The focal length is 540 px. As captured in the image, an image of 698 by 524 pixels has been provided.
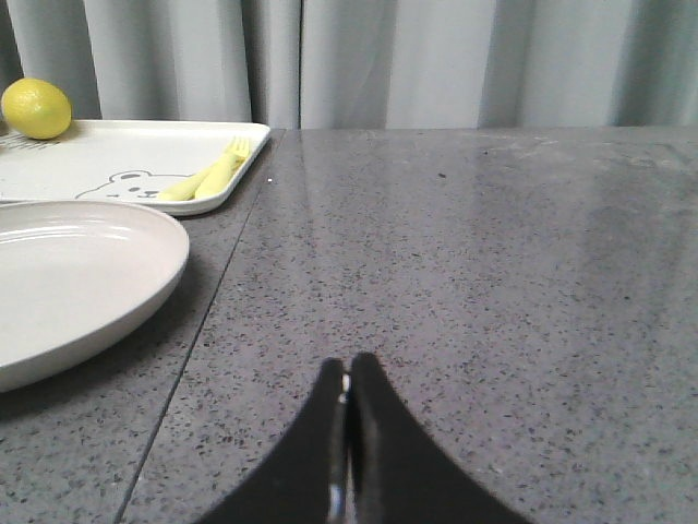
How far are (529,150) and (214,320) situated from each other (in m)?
0.448

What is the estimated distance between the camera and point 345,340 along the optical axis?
27.6 cm

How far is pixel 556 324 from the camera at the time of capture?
0.289 m

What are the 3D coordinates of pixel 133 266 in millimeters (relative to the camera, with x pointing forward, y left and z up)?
(339, 133, -11)

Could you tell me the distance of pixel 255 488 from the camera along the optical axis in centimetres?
6.8

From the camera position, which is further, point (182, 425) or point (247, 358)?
point (247, 358)

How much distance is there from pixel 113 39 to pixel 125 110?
84 millimetres

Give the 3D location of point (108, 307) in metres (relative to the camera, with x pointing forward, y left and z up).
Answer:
(0.302, 0.133, -0.032)

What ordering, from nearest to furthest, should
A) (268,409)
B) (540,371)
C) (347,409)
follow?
(347,409)
(268,409)
(540,371)

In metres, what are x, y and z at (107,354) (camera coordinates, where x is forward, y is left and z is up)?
(0.265, 0.117, -0.051)

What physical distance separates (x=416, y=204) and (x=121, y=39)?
0.445 metres

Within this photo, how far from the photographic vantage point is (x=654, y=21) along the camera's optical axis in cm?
67.4

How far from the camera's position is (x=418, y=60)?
68.0 centimetres

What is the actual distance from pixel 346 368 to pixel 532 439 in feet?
0.266

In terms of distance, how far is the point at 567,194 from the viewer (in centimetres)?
47.4

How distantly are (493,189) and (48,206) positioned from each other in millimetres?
358

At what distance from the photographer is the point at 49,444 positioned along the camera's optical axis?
8.36 inches

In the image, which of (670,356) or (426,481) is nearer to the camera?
(426,481)

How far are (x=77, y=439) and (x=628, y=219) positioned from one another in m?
0.399

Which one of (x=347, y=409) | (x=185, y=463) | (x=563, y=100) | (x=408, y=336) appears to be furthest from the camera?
(x=563, y=100)

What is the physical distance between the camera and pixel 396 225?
412mm

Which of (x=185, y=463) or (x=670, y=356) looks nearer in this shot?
(x=185, y=463)

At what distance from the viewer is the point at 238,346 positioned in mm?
271
